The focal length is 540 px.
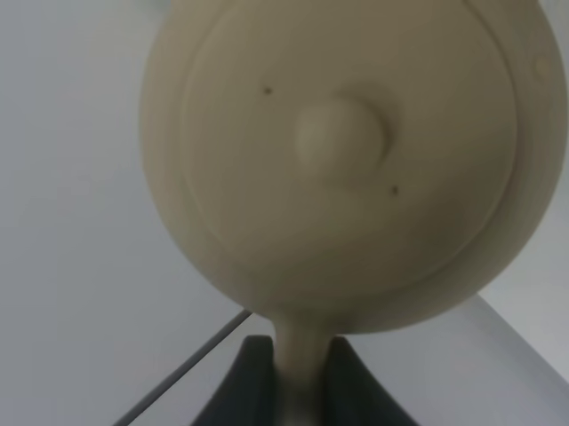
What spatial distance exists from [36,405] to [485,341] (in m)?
0.23

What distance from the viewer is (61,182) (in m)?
0.27

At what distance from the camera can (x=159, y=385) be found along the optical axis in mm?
286

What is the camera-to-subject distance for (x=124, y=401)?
0.946ft

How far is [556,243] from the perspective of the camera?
24.2 cm

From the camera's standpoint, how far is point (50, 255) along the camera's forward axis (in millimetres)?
280

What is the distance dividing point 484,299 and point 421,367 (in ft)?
0.14

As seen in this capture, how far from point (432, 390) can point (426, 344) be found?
0.02 m

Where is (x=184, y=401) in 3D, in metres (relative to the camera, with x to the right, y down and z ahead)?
(-0.052, 0.100, 0.286)

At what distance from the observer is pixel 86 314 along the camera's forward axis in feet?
0.94

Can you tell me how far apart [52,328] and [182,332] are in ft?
0.23

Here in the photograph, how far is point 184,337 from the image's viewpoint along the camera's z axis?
0.28m

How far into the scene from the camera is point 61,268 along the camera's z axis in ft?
0.92

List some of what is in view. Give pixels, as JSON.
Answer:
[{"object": "round matte beige-tan ceramic teapot", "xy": [347, 160]}]

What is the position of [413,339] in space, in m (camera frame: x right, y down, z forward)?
(0.061, 0.060, 0.257)
